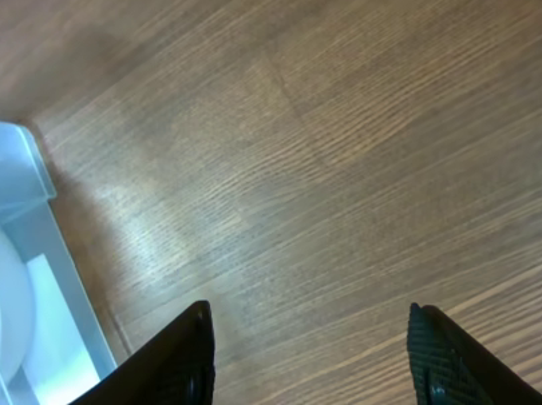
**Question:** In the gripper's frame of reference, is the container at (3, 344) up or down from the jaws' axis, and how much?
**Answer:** 17.0 centimetres down

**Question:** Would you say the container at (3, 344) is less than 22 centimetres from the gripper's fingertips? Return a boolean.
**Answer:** false

